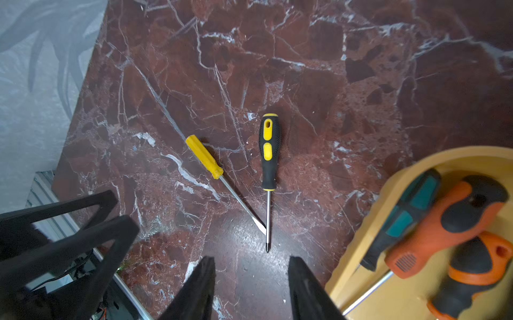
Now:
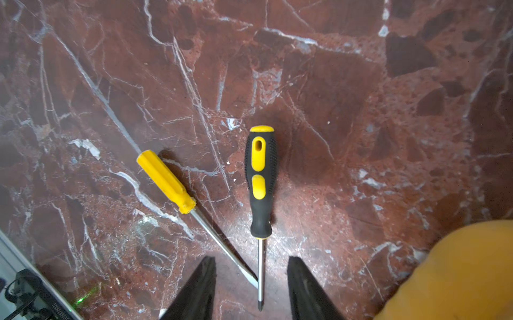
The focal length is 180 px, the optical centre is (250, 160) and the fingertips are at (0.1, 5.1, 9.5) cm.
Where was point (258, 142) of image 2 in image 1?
[267, 122]
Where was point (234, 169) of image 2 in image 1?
[251, 146]
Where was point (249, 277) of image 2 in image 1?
[260, 226]
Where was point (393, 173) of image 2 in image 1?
[356, 142]
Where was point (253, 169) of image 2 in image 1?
[264, 139]
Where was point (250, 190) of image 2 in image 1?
[262, 156]
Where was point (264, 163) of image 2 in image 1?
[271, 135]
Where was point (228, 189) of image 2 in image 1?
[246, 161]
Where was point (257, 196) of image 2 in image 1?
[266, 158]
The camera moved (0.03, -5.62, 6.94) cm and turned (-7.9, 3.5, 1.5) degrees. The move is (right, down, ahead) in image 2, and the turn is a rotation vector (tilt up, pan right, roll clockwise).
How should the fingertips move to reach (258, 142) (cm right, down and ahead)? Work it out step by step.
Same point in image 1: (267, 122)
Lens distortion: small
With the camera's turn undone = (267, 122) rotated by (7.9, -3.5, -1.5) degrees = (255, 95)
Disparity in y = 95 - 142 = -47 px
Pixels from centre = 95 - 160 = -65 px
Depth = (focal length * move down - pixels from centre * move ahead) / disparity = (180 * (-5.62) - (-65) * 6.94) / (-47) = (-1011.6 - (-451.1)) / (-47) = -560.5 / (-47) = 11.9 cm
Right of the camera = (x - centre x) * depth / focal length = (258 - 250) * 11.9 / 180 = 0.5 cm
Down from the camera = (y - centre y) * depth / focal length = (142 - 160) * 11.9 / 180 = -1.2 cm
Offset = (right, down, depth) - fingertips = (0.5, -1.2, 11.9) - (0.1, 5.1, 9.5) = (0.4, -6.3, 2.4) cm
Is that point where the fingertips would close? no
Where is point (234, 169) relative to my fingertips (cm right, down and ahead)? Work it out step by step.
Same point in image 1: (251, 146)
Lens distortion: small
With the camera's turn undone = (251, 146) rotated by (7.9, -3.5, -1.5) degrees = (239, 121)
Disparity in y = 121 - 169 = -48 px
Pixels from centre = 121 - 160 = -39 px
Depth = (focal length * move down - pixels from centre * move ahead) / disparity = (180 * (-5.62) - (-39) * 6.94) / (-48) = (-1011.6 - (-270.66)) / (-48) = -740.94 / (-48) = 15.4 cm
Right of the camera = (x - centre x) * depth / focal length = (234 - 250) * 15.4 / 180 = -1.4 cm
Down from the camera = (y - centre y) * depth / focal length = (169 - 160) * 15.4 / 180 = 0.8 cm
Offset = (right, down, depth) - fingertips = (-1.4, 0.8, 15.4) - (0.1, 5.1, 9.5) = (-1.5, -4.3, 5.9) cm
Is that point where the fingertips would close? no
